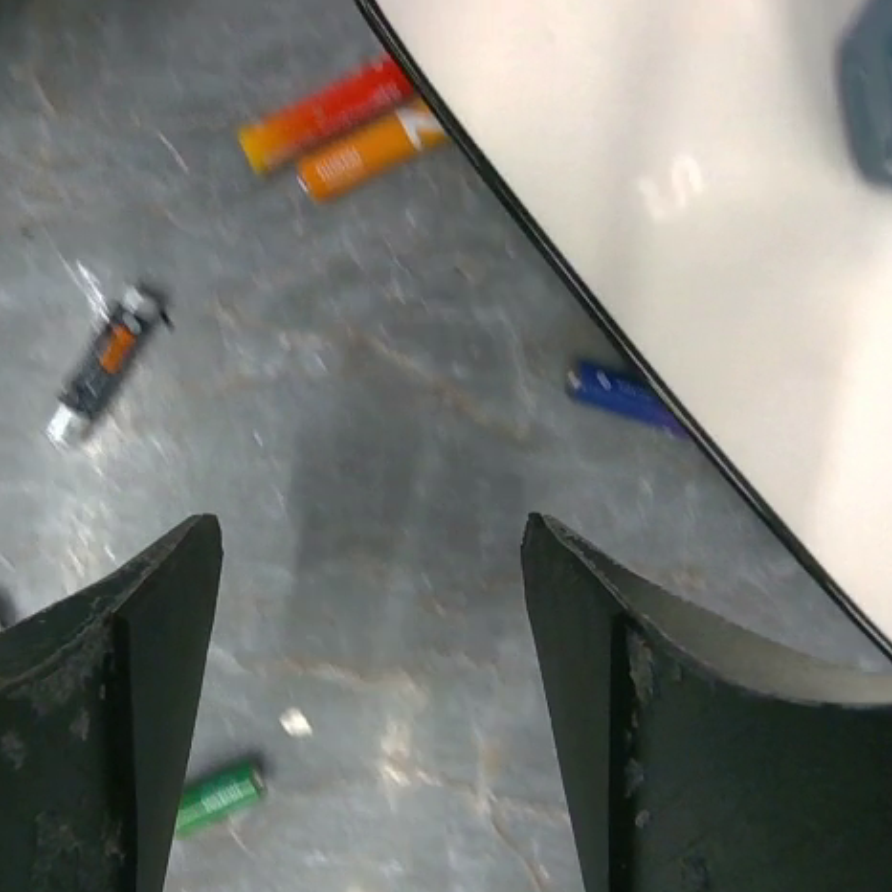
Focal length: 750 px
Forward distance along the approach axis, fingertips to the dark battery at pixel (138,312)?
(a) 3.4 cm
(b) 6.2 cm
b

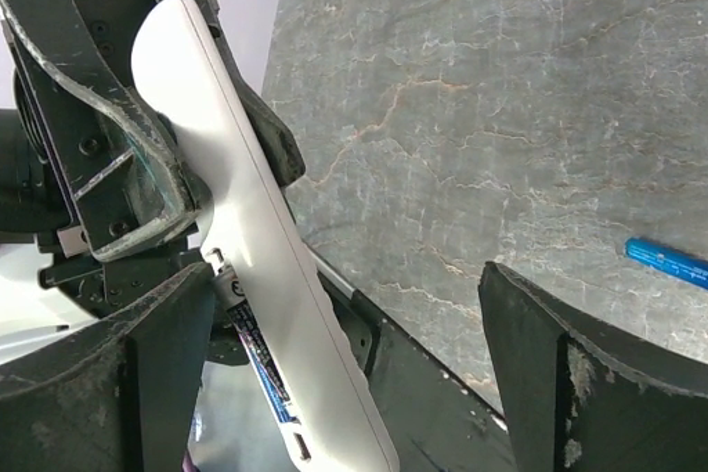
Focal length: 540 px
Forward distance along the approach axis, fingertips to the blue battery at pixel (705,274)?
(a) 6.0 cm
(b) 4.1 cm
b

